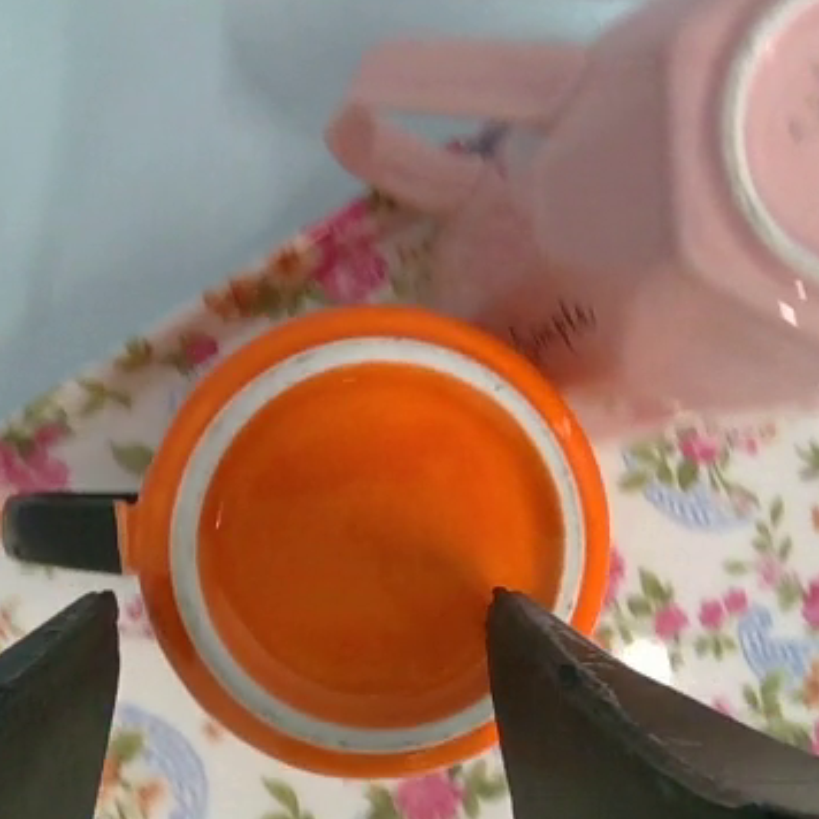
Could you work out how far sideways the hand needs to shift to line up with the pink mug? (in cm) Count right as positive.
+5.9

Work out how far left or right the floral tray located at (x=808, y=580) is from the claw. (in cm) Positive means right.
+13.6

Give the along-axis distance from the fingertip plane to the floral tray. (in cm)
5.7

